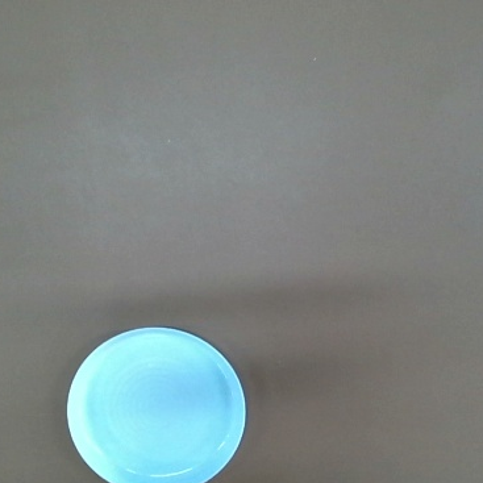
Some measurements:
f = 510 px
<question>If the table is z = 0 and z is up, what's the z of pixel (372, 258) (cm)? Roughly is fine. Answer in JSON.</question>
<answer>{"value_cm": 0}</answer>
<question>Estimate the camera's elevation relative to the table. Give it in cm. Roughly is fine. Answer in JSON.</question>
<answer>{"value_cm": 52}</answer>
